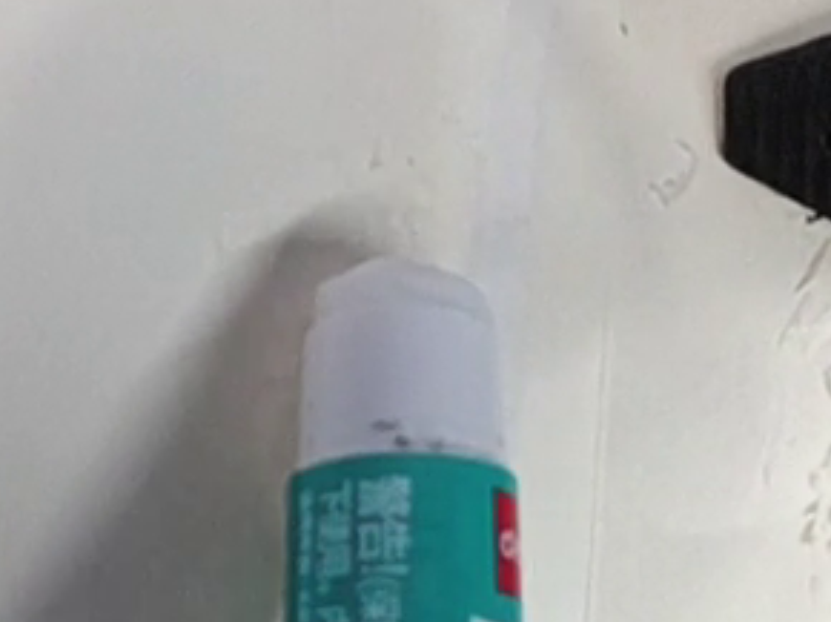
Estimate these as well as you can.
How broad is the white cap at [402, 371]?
Roughly 0.019m.
